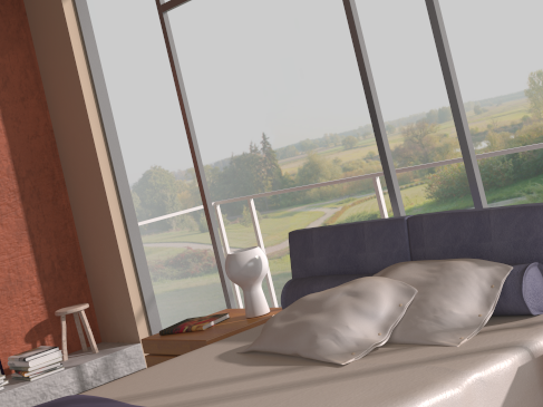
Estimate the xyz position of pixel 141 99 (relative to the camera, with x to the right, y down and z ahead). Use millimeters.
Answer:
(-3148, -2507, 23851)

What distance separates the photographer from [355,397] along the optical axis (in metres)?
3.13

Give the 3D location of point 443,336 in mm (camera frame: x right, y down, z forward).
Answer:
(610, 468, 3543)

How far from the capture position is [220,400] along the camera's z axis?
351 centimetres

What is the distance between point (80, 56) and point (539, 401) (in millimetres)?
4613

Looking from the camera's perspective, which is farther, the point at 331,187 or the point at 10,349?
the point at 331,187

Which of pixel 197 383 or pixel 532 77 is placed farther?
pixel 532 77

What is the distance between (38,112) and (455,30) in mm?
17652

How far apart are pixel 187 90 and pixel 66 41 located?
1692 cm

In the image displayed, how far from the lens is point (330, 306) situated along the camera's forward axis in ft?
12.8

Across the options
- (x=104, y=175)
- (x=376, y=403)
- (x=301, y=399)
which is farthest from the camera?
(x=104, y=175)

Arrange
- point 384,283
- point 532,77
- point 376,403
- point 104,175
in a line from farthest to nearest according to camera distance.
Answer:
point 532,77 > point 104,175 > point 384,283 > point 376,403

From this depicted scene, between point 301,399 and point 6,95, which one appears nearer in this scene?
point 301,399

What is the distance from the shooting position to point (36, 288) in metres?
7.21

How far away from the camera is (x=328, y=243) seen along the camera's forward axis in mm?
4688

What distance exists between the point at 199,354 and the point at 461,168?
65.4 ft

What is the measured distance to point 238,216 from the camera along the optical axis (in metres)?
24.0

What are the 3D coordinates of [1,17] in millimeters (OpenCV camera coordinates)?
(-1980, -1367, 7227)

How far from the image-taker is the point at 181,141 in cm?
2388

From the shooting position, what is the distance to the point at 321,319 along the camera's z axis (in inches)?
151

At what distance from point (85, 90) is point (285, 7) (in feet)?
56.5

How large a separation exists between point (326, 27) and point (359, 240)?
772 inches

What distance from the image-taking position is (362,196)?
78.2 ft
